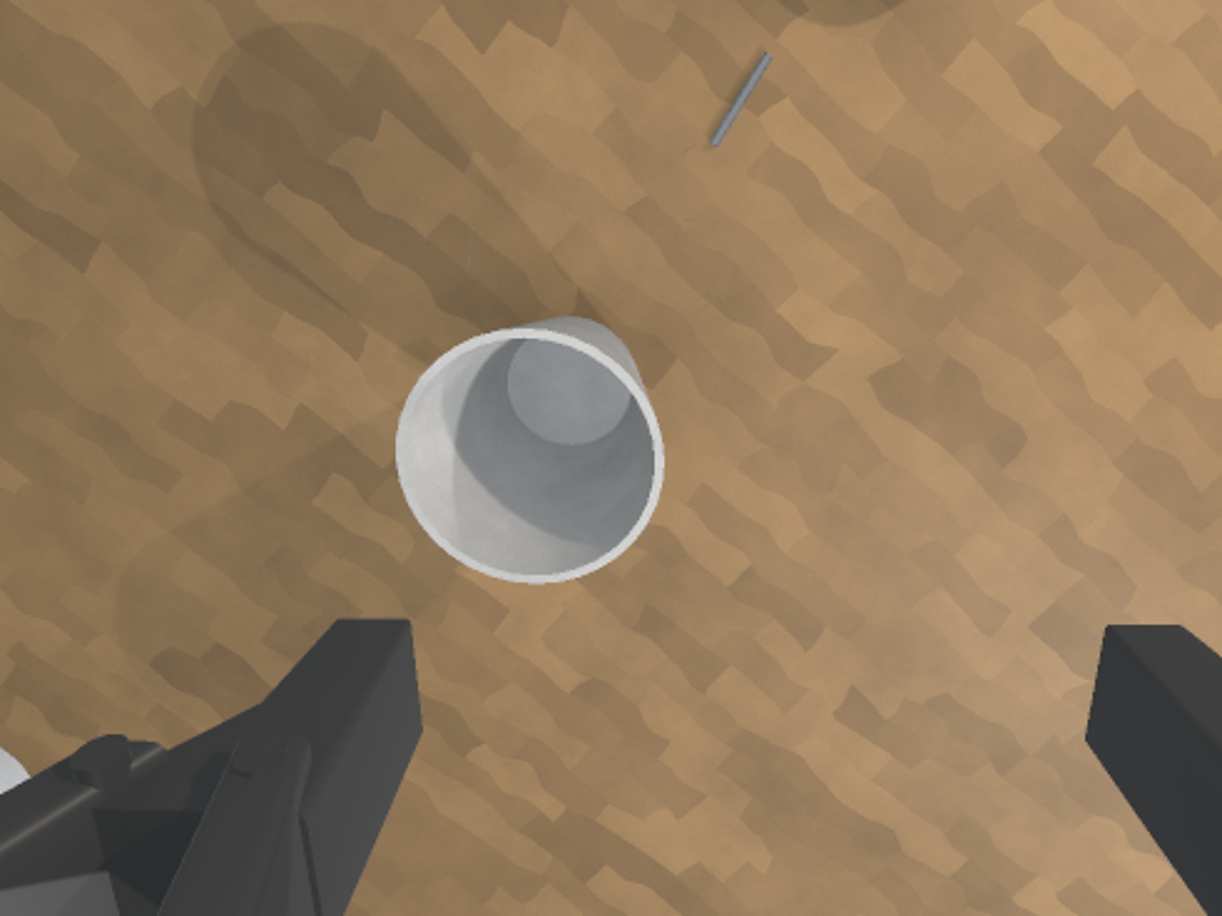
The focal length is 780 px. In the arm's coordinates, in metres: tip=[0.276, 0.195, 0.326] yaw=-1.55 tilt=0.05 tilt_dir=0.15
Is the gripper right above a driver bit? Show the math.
Driver bit: pixel (740, 98)
Spot straight below the gripper: (698, 327)
Error right in the image ~ 0.016 m
Error up in the image ~ 0.094 m
Image right, in the arm's axes = (cos(yaw), sin(yaw)) = (cos(-1.55), sin(-1.55)) = (0.021, -1.000)
Image up, in the arm's axes = (-sin(yaw), cos(yaw)) = (1.000, 0.021)
Move = error right * image right + error up * image up = 0.016 * (0.021, -1.000) + 0.094 * (1.000, 0.021) = (0.094, -0.014) m
New position = tip + move = (0.276, 0.195) + (0.094, -0.014) = (0.370, 0.181) m
Distance to move = sqrt(0.094**2 + (-0.014)**2) = 0.095 m
Lined up (within 0.02 m)? 0.095 >= 0.02, so no
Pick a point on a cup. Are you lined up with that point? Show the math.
Cup: pixel (533, 451)
Spot straight below the gripper: (698, 327)
Error right in the image ~ -0.071 m
Error up in the image ~ -0.052 m
Image right, in the arm's axes = (cos(yaw), sin(yaw)) = (cos(-1.55), sin(-1.55)) = (0.021, -1.000)
Image up, in the arm's axes = (-sin(yaw), cos(yaw)) = (1.000, 0.021)
Move = error right * image right + error up * image up = -0.071 * (0.021, -1.000) + (-0.052) * (1.000, 0.021) = (-0.053, 0.070) m
New position = tip + move = (0.276, 0.195) + (-0.053, 0.070) = (0.223, 0.265) m
Distance to move = sqrt((-0.053)**2 + 0.070**2) = 0.088 m
Lined up (within 0.02 m)? 0.088 >= 0.02, so no
